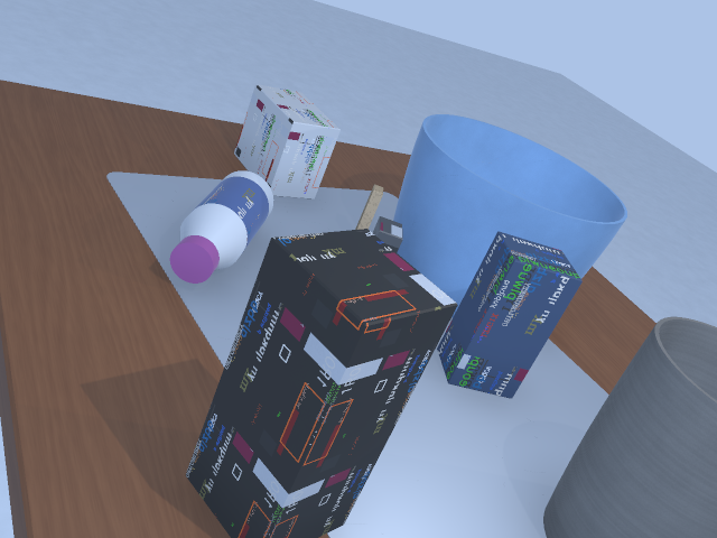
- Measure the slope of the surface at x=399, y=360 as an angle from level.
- 90 degrees
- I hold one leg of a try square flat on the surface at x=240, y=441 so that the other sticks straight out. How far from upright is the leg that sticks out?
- 90 degrees
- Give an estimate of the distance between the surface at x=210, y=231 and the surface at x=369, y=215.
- 7.0 inches
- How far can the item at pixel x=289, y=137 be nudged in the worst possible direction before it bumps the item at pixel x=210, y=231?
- 2.9 inches
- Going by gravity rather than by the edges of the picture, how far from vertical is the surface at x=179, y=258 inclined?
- 0 degrees
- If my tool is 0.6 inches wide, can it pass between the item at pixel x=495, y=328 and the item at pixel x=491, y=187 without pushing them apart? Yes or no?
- Yes
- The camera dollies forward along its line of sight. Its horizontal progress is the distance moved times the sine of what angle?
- 63 degrees
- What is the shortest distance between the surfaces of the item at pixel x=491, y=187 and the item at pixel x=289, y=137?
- 2.9 inches
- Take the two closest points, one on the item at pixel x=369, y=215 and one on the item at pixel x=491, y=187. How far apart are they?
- 0.6 inches
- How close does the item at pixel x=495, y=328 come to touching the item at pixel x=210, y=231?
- 6.3 inches
